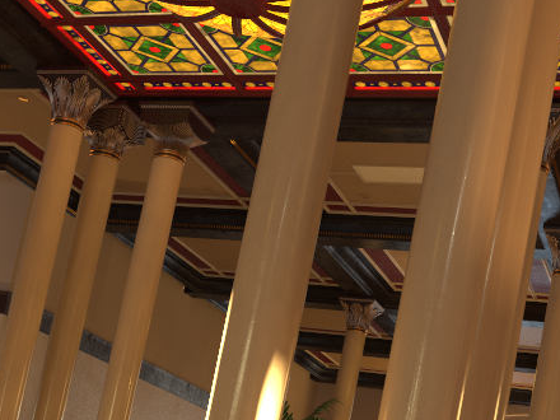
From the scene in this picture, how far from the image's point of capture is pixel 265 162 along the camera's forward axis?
5.37 metres

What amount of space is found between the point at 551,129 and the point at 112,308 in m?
9.73

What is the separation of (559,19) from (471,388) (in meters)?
2.01

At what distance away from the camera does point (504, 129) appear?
16.7ft

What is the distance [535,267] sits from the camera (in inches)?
661

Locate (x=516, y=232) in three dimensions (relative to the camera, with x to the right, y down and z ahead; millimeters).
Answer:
(1194, 122, 5728)

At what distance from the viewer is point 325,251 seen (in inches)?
662

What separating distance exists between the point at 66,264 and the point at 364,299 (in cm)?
762

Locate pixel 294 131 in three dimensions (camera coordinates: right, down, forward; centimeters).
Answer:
(6, -35, 535)

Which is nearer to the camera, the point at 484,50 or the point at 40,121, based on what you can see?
the point at 484,50

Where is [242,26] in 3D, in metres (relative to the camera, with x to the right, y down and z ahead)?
(-0.35, -1.54, 9.99)

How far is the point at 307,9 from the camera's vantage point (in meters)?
5.56

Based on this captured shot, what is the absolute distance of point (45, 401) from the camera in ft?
38.9

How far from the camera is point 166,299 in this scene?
2041 cm

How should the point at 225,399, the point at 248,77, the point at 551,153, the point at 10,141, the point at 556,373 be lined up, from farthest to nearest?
the point at 10,141, the point at 248,77, the point at 551,153, the point at 556,373, the point at 225,399

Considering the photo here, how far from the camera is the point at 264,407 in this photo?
196 inches

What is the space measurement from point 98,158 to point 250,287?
7.87 metres

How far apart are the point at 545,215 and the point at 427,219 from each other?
911 centimetres

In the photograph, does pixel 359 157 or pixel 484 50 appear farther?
pixel 359 157

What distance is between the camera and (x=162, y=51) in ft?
39.4

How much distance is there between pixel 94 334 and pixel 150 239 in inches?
255

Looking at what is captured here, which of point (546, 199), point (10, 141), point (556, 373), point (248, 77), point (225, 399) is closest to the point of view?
point (225, 399)

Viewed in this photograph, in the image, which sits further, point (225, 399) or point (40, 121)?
point (40, 121)
